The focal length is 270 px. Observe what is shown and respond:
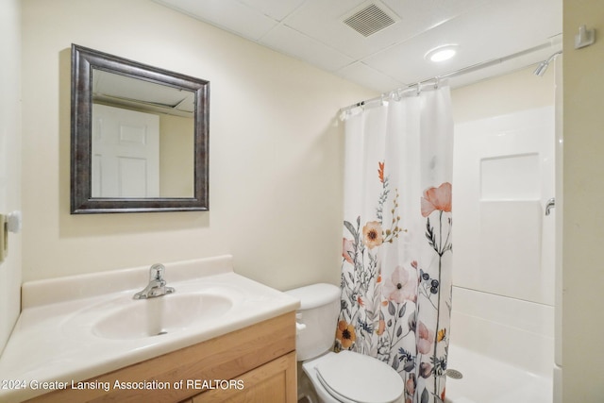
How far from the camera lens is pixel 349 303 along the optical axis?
71.9 inches

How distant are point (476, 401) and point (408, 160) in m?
1.48

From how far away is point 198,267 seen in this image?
1286mm

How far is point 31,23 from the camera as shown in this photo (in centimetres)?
96

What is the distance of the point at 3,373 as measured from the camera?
583mm

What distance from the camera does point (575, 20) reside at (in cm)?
94

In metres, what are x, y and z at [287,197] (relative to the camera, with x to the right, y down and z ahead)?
(-0.09, -0.02, 1.68)

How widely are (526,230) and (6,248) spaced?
248 cm

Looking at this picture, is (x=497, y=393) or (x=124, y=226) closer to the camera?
(x=124, y=226)

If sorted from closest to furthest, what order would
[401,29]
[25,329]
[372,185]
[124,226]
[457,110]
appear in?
[25,329] < [124,226] < [401,29] < [372,185] < [457,110]

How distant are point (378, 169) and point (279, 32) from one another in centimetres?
98

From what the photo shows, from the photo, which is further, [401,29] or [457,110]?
[457,110]

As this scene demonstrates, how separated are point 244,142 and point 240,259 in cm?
65

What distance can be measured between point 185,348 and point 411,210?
1276 mm

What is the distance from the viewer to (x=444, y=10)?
1.27m

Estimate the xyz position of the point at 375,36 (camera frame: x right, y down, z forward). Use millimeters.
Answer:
(406, -918, 1479)

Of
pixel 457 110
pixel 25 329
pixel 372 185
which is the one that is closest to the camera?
pixel 25 329

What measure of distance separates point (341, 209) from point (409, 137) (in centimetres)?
73

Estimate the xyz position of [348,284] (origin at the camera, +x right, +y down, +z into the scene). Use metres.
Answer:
(0.32, 0.57, 1.84)

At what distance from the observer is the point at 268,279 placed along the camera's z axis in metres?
1.58

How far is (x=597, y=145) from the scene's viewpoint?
35.0 inches

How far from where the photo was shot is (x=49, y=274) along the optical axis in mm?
985

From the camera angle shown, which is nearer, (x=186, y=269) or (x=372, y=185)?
(x=186, y=269)
